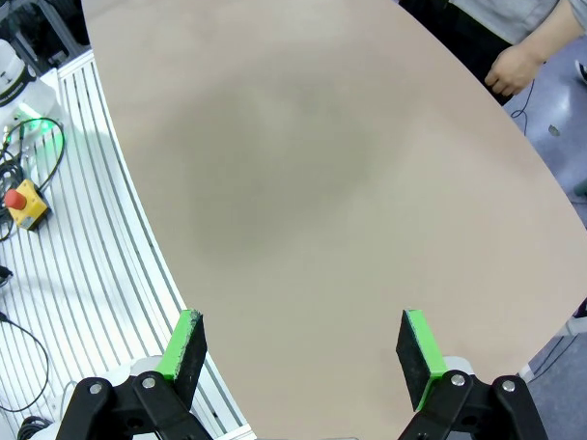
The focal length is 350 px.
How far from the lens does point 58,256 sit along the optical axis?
60.0 centimetres

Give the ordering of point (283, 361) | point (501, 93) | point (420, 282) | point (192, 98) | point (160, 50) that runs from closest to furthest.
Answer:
point (283, 361) < point (420, 282) < point (192, 98) < point (160, 50) < point (501, 93)

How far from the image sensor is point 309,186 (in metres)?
0.473

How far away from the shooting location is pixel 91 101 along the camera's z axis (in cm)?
72.8

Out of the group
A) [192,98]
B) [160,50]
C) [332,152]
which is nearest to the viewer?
[332,152]

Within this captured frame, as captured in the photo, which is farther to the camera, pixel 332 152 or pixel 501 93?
pixel 501 93

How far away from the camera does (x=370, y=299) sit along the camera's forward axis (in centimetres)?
42.1

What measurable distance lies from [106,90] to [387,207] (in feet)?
1.717

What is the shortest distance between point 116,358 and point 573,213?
0.827 meters

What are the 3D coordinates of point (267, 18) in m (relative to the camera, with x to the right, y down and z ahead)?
(-0.047, -0.384, 0.593)

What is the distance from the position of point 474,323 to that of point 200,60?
598mm

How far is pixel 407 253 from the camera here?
44.0 centimetres

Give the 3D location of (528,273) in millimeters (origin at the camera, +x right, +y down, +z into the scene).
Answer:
(341, 74, 425)

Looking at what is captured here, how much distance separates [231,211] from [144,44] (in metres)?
0.410

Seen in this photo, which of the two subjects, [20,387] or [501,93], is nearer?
[20,387]

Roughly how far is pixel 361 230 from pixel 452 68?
1.194ft

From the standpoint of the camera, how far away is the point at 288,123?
50.8 centimetres

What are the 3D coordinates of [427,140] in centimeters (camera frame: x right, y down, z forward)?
(20.2, -12.1, 49.7)

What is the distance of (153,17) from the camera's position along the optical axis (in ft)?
2.015

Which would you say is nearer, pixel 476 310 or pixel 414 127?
pixel 476 310

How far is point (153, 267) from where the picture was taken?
588mm

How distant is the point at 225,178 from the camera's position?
18.89 inches

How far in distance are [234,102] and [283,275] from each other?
0.280 m
